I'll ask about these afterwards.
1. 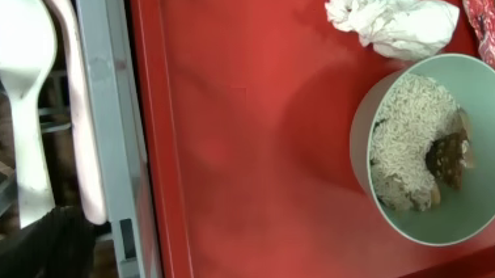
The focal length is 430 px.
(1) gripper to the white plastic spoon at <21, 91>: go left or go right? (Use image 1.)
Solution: left
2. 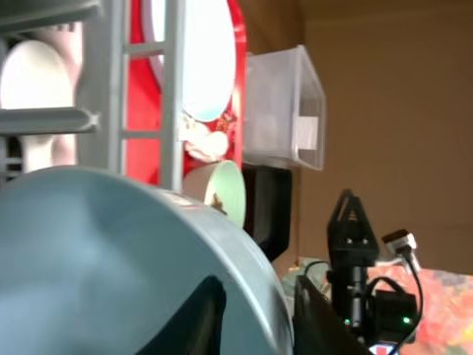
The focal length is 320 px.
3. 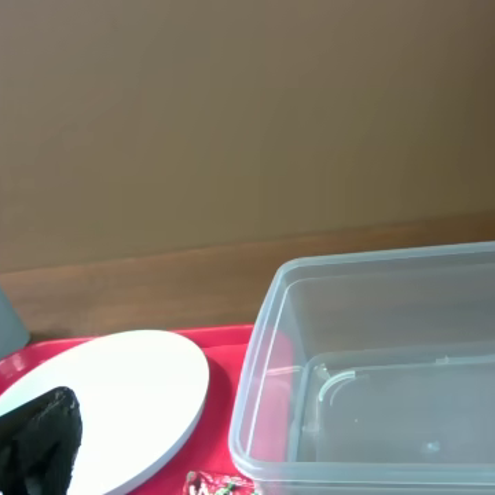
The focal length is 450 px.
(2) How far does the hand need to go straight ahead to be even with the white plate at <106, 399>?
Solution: 21.6 centimeters
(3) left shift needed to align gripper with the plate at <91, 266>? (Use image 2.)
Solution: yep
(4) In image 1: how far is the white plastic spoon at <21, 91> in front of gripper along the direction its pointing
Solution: 10.0 centimeters
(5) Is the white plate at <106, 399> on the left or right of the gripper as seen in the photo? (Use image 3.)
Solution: left
